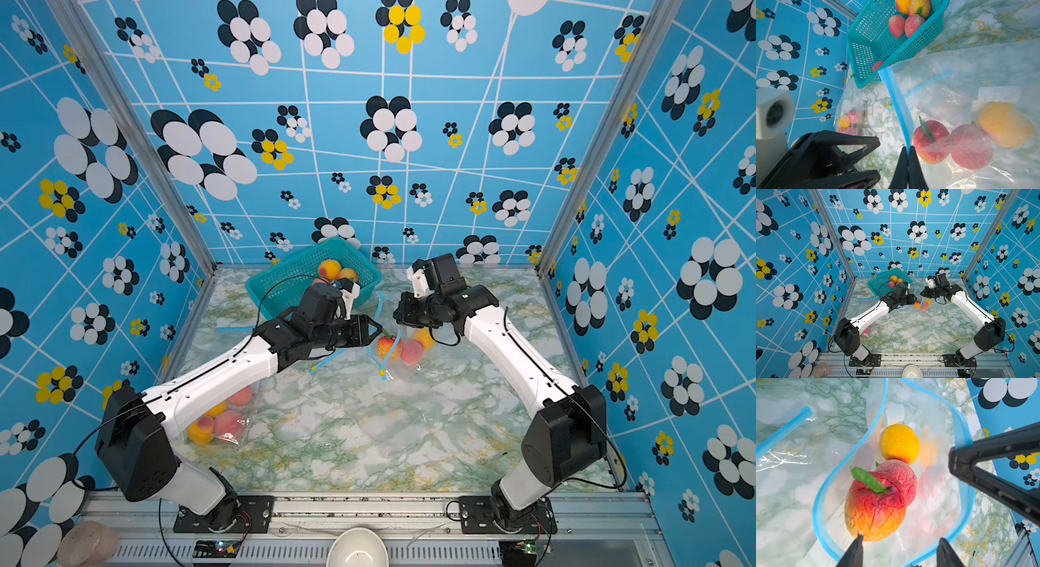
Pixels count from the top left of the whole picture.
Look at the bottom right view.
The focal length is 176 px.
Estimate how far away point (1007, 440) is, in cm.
10.1
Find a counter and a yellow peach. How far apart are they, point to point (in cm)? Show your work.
Counter: at (767, 382), depth ≈ 26.4 cm
Yellow peach: at (900, 443), depth ≈ 26.5 cm
Gap in the image plane ≈ 21.7 cm
Depth gap = 26.5 − 26.4 = 0.1 cm
Total distance = √(gap in the image plane² + depth gap²) = √(21.7² + 0.1²) = 21.7 cm
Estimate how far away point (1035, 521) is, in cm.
9.8
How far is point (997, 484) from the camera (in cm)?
10.7
